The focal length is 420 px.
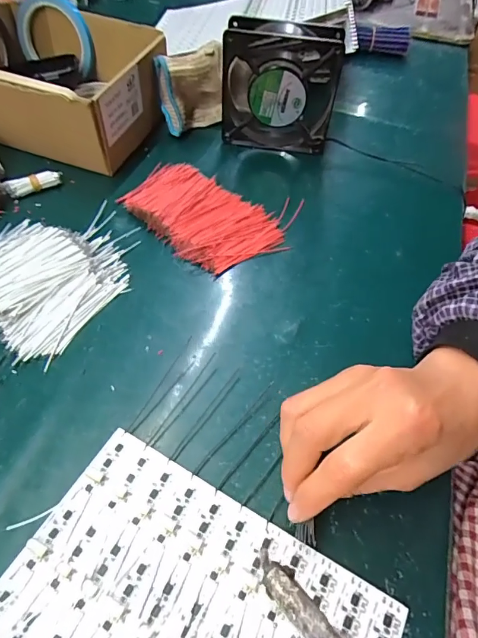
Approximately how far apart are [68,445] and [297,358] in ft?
0.566

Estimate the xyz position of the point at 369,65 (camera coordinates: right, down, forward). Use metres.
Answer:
(0.198, -0.384, 0.627)

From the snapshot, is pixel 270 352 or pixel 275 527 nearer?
pixel 275 527

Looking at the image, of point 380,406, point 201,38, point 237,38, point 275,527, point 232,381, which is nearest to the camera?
point 380,406

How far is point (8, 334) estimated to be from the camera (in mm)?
311

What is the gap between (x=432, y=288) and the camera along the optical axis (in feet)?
1.046

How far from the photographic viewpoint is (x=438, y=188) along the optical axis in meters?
0.458

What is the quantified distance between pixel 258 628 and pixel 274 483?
0.075 m

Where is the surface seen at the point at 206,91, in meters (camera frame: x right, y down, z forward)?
(-0.038, -0.264, 0.481)

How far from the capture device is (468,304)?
285 millimetres

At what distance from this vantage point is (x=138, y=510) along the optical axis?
0.250 meters

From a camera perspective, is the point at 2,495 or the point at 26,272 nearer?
the point at 2,495

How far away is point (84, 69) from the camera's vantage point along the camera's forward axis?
1.735 feet

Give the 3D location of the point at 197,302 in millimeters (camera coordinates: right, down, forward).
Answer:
(-35, -14, 352)

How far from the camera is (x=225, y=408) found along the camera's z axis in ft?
0.967

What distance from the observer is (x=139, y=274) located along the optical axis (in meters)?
0.364

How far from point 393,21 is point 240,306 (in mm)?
729

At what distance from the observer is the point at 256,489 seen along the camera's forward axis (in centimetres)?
26.4

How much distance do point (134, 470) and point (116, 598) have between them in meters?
0.067

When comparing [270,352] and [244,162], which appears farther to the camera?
[244,162]

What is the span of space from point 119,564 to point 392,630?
15.0 cm

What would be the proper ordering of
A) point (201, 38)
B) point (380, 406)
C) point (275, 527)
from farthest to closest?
point (201, 38) > point (275, 527) > point (380, 406)

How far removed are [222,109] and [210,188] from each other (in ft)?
0.464
